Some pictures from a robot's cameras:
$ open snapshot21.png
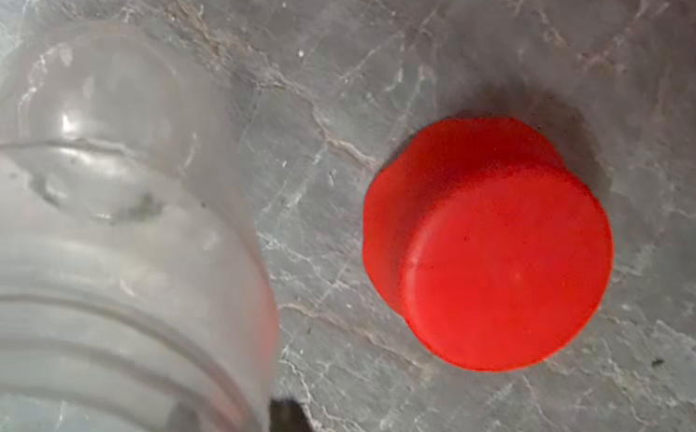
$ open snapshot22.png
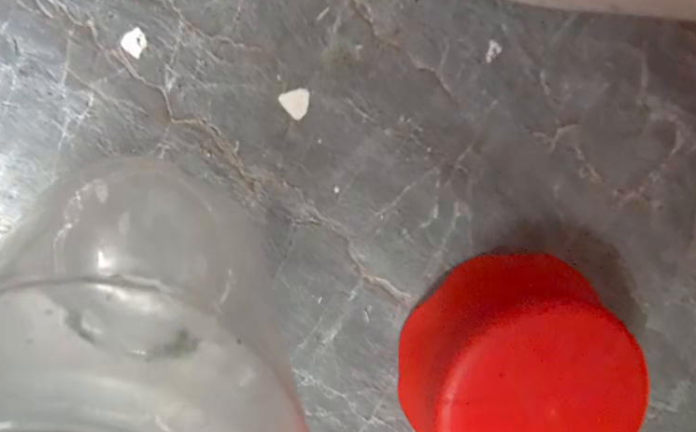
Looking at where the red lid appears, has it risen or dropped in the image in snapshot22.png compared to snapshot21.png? dropped
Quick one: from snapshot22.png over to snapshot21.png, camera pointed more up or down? down
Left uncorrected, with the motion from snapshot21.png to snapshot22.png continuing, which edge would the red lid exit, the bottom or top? bottom
